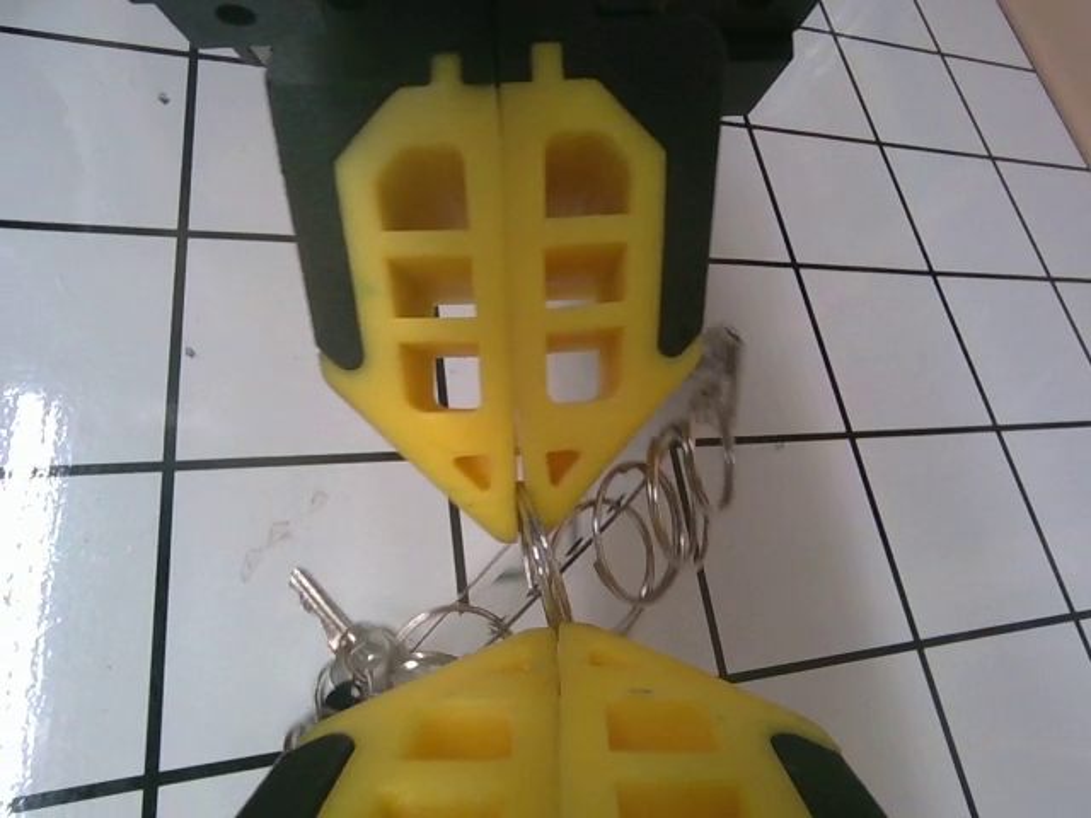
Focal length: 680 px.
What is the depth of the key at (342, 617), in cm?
23.5
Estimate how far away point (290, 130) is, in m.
0.08
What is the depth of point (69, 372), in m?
0.24
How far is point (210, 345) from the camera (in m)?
0.26
